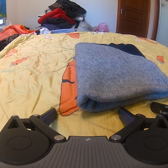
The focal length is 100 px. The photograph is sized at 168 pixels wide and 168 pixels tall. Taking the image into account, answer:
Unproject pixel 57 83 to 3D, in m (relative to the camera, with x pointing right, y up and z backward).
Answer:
(-0.056, 0.002, -0.202)

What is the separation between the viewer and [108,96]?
5.33 inches

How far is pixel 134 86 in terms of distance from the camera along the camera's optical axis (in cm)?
15.2

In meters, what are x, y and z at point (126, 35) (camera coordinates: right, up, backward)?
(0.324, 0.375, -0.627)

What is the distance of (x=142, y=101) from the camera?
152mm

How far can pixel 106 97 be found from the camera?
0.13m

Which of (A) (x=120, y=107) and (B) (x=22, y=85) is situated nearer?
(A) (x=120, y=107)

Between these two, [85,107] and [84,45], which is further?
[84,45]

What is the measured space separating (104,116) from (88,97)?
0.04 m

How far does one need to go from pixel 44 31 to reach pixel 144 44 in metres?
0.82

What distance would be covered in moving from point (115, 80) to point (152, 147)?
0.453ft

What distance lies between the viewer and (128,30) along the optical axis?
1.97m

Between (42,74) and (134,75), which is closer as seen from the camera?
(134,75)

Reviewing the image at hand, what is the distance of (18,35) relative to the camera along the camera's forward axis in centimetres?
63.9

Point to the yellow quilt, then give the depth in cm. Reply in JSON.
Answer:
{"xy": [31, 72], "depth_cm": 23.6}

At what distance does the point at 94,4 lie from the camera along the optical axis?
1677 millimetres

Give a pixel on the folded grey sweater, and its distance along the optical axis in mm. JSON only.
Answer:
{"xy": [115, 77], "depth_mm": 173}

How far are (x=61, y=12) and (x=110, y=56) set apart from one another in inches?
67.02

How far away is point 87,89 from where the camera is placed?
5.28 inches
